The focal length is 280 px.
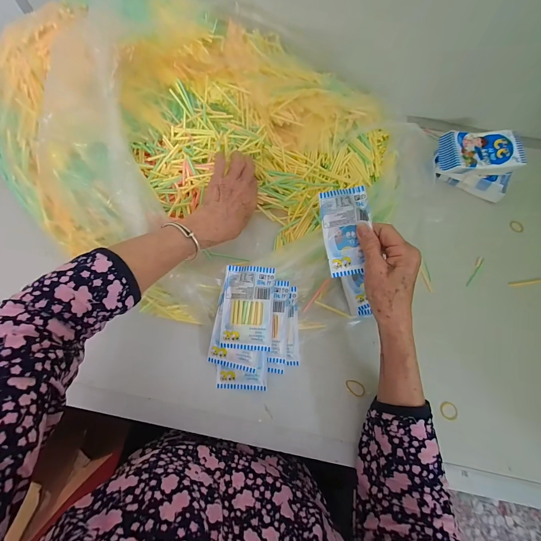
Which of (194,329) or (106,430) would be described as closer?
(194,329)

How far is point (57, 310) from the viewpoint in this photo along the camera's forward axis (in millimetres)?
238

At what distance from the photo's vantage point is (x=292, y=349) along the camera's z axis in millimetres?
376

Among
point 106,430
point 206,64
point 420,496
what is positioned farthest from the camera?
point 106,430

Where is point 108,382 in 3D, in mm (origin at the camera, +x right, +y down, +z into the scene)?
(-201, 139, 349)

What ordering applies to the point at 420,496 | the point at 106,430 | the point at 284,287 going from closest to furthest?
the point at 420,496, the point at 284,287, the point at 106,430

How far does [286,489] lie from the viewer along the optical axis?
31.2 centimetres

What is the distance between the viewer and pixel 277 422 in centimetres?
34.8

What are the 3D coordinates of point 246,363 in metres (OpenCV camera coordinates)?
(-0.030, 0.116, 0.350)

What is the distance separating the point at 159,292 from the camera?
380mm

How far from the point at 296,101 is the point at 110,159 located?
1.024ft

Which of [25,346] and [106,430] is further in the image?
[106,430]

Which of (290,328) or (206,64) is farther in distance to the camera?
(206,64)

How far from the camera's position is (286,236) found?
44.2 cm

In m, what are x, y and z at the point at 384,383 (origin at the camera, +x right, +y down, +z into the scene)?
(0.125, 0.124, 0.310)

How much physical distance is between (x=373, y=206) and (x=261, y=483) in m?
0.403

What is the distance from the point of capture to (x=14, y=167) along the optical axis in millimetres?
361

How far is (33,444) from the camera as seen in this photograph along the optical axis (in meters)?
0.183

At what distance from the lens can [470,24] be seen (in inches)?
25.14

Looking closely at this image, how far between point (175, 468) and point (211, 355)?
12.1 centimetres

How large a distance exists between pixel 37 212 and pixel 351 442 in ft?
1.619

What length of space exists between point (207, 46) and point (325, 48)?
244 mm

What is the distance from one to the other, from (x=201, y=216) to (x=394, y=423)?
31.8 cm
